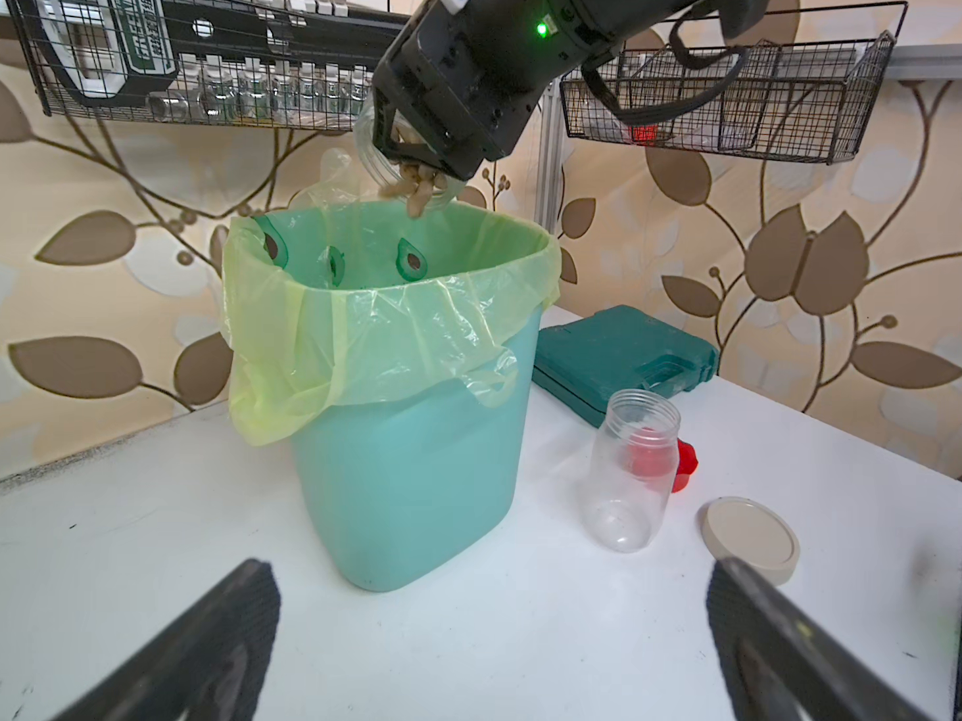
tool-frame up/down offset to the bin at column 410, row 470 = 13.5 centimetres down
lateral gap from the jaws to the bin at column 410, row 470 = 5.9 centimetres to the left
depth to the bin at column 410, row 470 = 31.1 centimetres
